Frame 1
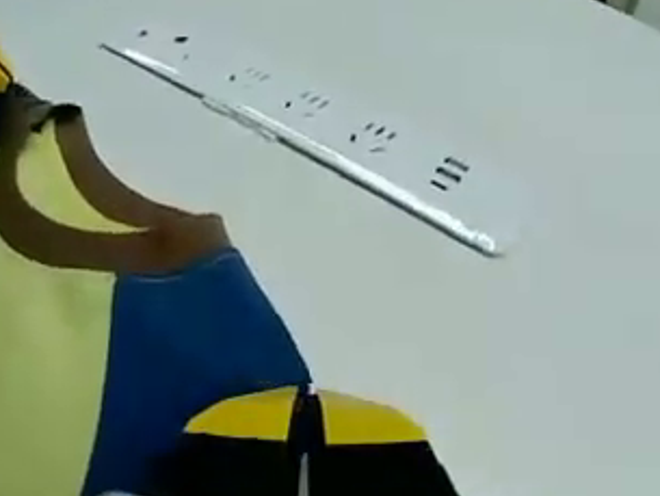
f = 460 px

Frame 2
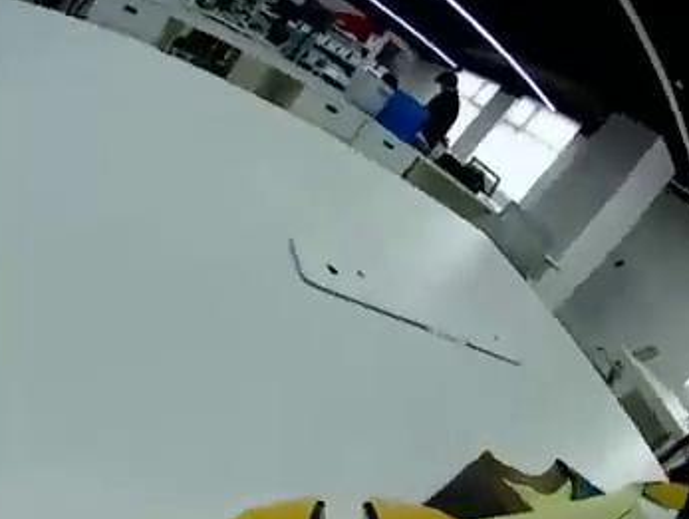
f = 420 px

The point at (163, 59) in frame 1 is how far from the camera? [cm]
That's 25.6 cm.
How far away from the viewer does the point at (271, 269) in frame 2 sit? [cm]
Somewhere near 27.3 cm.
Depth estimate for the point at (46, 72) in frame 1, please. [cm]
It's 23.8 cm away.
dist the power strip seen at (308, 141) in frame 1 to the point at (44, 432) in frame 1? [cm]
They're about 16.7 cm apart.
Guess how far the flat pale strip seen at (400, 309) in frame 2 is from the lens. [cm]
It's about 34.5 cm away.
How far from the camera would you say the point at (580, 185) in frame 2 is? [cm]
The camera is 389.1 cm from the point at (580, 185) in frame 2.
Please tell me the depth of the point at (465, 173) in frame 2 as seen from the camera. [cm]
It's roughly 273.3 cm from the lens.
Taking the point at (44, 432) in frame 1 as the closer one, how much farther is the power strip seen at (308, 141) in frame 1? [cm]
About 10.8 cm.
